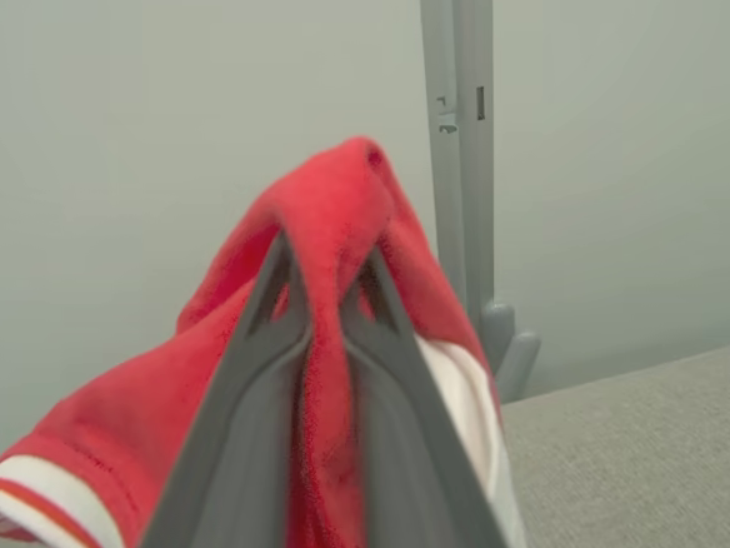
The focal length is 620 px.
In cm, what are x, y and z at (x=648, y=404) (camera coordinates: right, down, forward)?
(16.2, 7.5, 38.0)

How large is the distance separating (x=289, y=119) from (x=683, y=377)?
0.328 metres

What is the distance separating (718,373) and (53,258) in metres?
0.478

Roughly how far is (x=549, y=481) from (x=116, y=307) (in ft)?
1.187

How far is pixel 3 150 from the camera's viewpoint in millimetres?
426

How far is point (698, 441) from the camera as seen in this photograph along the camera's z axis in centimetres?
35.7

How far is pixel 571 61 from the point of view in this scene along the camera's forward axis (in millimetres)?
514

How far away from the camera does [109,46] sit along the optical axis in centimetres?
41.3

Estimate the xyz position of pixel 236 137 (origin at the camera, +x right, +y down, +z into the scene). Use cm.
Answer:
(-10.3, -10.9, 47.8)

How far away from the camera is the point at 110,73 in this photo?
0.421m

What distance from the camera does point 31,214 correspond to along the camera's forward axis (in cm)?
45.2

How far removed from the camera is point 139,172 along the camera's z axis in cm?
46.1

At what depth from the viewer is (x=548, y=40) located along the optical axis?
50.1 cm

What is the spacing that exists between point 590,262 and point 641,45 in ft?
0.664

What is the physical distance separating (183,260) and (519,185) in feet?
0.992

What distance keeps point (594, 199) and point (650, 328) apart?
0.556 feet

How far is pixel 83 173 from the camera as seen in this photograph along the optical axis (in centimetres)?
44.8

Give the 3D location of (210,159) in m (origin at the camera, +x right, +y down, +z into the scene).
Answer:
(-0.124, -0.091, 0.478)
